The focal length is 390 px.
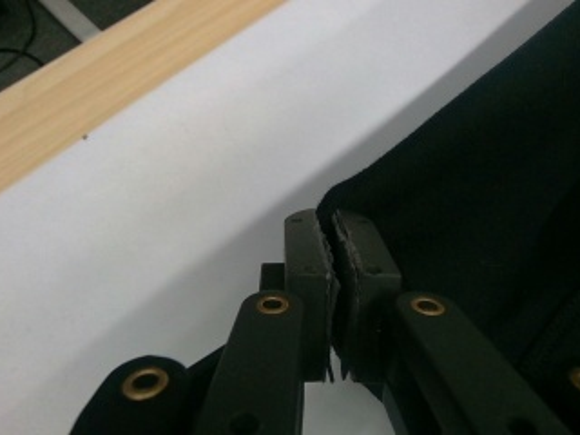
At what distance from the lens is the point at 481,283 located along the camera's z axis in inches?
7.40

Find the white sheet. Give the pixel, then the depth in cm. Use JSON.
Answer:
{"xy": [133, 236], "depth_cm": 21.6}

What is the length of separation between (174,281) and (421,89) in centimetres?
19.1

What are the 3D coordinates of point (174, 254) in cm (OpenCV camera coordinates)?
(-6.2, 2.0, 21.2)

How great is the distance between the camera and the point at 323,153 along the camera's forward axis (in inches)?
9.23

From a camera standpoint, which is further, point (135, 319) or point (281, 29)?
point (281, 29)

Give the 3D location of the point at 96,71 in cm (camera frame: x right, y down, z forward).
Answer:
(-14.4, -10.9, 29.2)

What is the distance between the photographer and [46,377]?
0.188 m

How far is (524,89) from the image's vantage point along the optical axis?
19.6 centimetres

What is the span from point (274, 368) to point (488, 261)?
166 millimetres

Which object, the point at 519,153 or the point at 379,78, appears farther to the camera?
the point at 379,78

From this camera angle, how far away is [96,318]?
0.199m

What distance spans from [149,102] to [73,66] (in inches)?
3.74

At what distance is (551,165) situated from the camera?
204 millimetres

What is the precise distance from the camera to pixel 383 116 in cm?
24.4

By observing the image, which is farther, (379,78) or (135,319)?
(379,78)

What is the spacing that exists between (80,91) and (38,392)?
0.671ft

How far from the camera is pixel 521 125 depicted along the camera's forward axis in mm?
197
